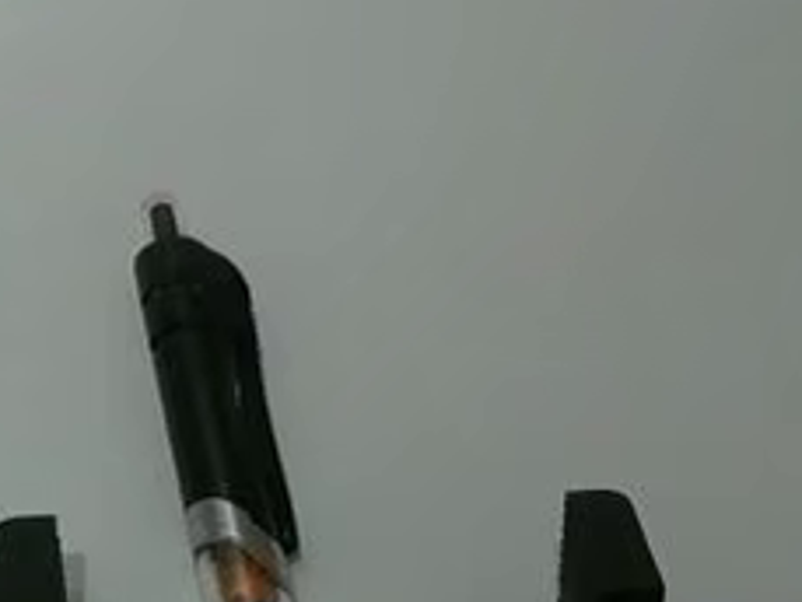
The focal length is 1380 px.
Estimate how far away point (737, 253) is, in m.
0.224
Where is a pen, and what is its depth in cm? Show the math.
Location: (239, 519)
Edge pixels: (188, 527), (288, 507)
Size in the image = sqrt((288 - 188)^2 + (527 - 507)^2) = 102 px
Real size ≈ 1.4 cm
Depth = focal length * real size / size in the image = 1380 * 1.4 / 102 = 18.9 cm
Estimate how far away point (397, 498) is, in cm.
19.6
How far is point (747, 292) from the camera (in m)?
0.219
